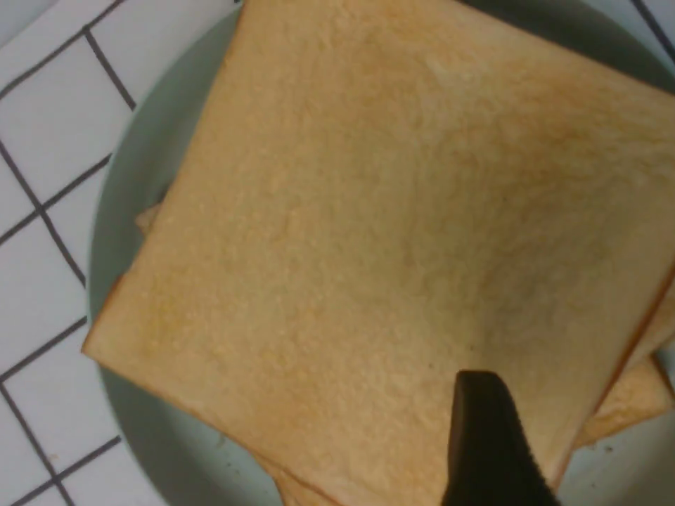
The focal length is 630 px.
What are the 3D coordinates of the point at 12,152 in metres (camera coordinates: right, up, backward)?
(-0.116, 0.036, -0.232)

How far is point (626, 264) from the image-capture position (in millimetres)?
142

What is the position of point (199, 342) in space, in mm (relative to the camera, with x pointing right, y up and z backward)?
(-37, -24, -169)

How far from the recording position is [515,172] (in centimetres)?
14.8

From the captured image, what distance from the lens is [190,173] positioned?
0.543 feet

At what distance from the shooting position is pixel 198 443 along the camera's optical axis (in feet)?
0.688

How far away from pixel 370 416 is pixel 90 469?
11.8cm

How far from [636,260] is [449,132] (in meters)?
0.051

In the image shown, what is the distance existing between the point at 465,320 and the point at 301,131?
62 mm

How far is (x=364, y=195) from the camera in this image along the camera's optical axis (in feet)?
0.512

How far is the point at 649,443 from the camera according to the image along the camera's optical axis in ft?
0.581

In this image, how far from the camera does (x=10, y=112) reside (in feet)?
0.761

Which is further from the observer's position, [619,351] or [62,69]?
[62,69]

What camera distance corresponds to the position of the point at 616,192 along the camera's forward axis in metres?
0.142

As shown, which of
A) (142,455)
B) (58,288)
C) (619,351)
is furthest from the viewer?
(58,288)

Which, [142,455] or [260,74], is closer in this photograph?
[260,74]

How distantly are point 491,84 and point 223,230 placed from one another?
0.075 m

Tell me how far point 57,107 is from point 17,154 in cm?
2.3

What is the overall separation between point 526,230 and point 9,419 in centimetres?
19.3

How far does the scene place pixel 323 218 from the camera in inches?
6.24

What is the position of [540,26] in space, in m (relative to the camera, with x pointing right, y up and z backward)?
(0.057, 0.064, -0.180)

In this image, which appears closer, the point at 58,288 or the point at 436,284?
the point at 436,284

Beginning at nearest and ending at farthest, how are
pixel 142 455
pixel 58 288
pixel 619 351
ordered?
pixel 619 351 < pixel 142 455 < pixel 58 288
